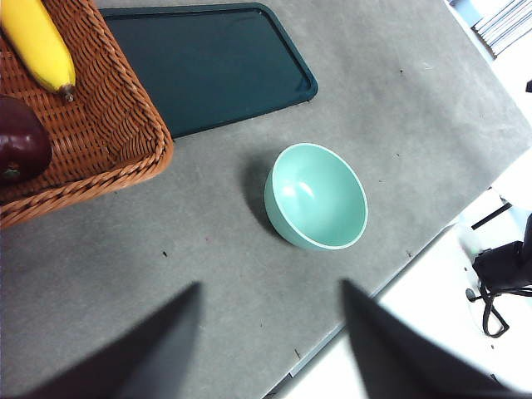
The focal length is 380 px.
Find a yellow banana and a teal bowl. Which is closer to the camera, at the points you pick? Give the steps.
Yellow banana: at (28, 27), depth ≈ 31.1 cm
Teal bowl: at (314, 195), depth ≈ 45.2 cm
Comparison: 31.1 < 45.2
Closer: yellow banana
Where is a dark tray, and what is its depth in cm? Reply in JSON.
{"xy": [222, 64], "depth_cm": 47.0}
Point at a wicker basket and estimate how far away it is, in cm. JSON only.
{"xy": [111, 141], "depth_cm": 34.2}
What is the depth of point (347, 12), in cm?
67.7
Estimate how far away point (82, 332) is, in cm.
28.8
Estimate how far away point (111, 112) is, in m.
0.335
